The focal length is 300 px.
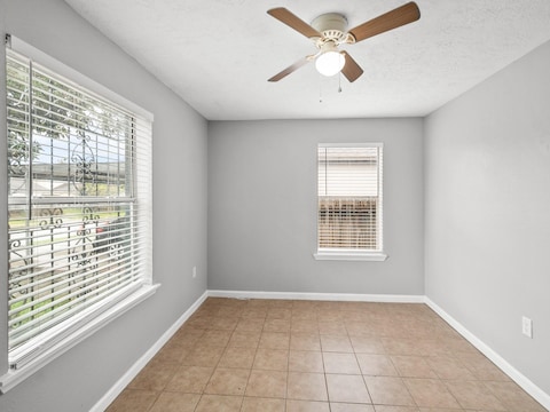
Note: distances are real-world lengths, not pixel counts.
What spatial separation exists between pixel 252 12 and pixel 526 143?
6.93 feet

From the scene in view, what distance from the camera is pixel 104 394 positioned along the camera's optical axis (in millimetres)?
1991

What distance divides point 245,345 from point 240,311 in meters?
0.79

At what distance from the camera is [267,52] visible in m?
2.15

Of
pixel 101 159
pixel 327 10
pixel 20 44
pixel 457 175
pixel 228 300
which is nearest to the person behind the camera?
pixel 20 44

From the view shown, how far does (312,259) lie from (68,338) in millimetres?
2836

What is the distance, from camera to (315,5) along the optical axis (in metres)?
1.62

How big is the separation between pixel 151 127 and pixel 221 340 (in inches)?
81.1

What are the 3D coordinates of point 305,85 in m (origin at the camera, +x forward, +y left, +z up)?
(2.75, -0.29, 1.12)

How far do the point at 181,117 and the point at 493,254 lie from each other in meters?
3.23

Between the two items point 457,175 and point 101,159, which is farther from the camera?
point 457,175

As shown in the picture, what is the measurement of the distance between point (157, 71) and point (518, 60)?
2.82 metres

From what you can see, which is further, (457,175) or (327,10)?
(457,175)

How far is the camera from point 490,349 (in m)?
2.52

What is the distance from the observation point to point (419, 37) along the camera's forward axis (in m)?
1.92

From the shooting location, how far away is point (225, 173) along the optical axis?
4.07 metres

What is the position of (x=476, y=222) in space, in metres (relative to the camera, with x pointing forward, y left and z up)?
(2.74, -1.89, -0.16)

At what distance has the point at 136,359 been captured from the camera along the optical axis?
7.73 feet

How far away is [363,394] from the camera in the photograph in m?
2.11

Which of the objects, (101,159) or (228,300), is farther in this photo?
(228,300)

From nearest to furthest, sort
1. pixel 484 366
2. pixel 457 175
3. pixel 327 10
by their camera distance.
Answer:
pixel 327 10
pixel 484 366
pixel 457 175

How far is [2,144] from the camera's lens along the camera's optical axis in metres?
1.30

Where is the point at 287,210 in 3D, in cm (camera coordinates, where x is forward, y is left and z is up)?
(400, -17, -5)
